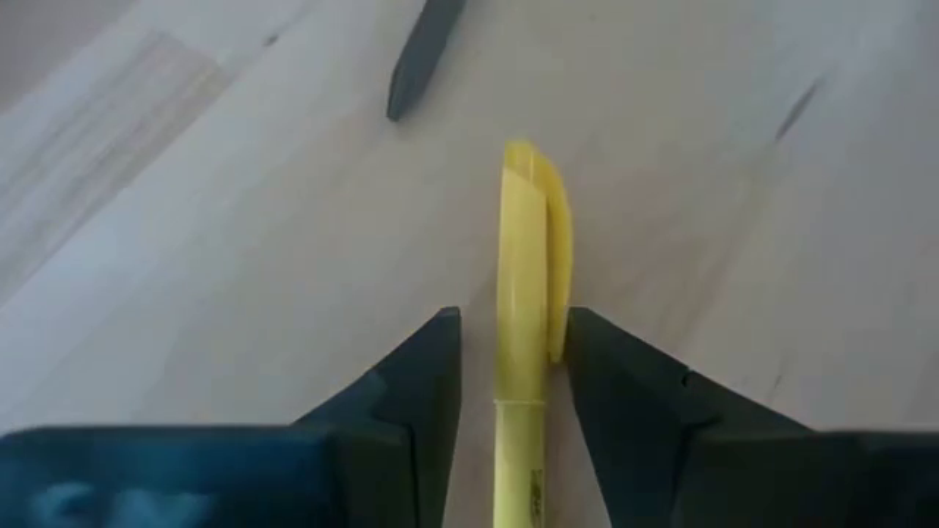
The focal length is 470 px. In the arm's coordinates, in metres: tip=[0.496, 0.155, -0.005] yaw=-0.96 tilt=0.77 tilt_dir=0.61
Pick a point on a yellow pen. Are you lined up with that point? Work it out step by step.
Yellow pen: pixel (521, 279)
Going straight down, the gripper lands at: (514, 341)
Offset right in the image ~ 0.000 m
Offset up in the image ~ 0.009 m
Image right, in the arm's axes = (cos(yaw), sin(yaw)) = (cos(-0.96), sin(-0.96)) = (0.574, -0.819)
Image up, in the arm's axes = (-sin(yaw), cos(yaw)) = (0.819, 0.574)
Move = offset right * image right + offset up * image up = 0.000 * (0.574, -0.819) + 0.009 * (0.819, 0.574) = (0.007, 0.005) m
New position = tip + move = (0.496, 0.155) + (0.007, 0.005) = (0.503, 0.160) m
Length of the move = sqrt(0.007**2 + 0.005**2) = 0.009 m
Lined up (within 0.02 m)? 0.009 < 0.02, so yes
